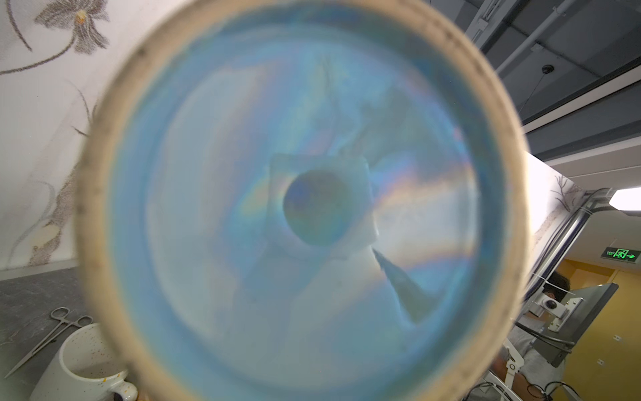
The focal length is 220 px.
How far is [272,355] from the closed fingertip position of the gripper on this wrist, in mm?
38

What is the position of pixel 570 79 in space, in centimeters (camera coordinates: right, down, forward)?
(263.1, -120.4, 241.6)

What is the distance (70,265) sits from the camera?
0.498 meters

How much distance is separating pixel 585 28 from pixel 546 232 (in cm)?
269.2

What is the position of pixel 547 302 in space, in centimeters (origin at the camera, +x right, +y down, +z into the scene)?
(66.1, 29.4, 67.2)

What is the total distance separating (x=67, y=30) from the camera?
13.34 inches

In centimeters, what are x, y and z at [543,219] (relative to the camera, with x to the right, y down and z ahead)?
(69.2, 6.3, 71.9)

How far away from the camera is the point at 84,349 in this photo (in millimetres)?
335

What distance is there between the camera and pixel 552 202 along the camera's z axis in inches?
28.29

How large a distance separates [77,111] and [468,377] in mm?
629

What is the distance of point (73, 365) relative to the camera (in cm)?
33.4

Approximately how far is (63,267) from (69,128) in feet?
0.952

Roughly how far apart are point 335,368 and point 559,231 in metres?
0.942

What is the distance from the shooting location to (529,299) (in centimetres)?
68.2

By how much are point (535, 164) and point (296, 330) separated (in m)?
0.947

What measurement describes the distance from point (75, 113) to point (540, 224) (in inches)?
47.26

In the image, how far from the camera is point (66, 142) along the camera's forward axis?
1.347 ft

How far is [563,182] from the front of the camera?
718 millimetres

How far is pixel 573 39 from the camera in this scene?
7.185ft
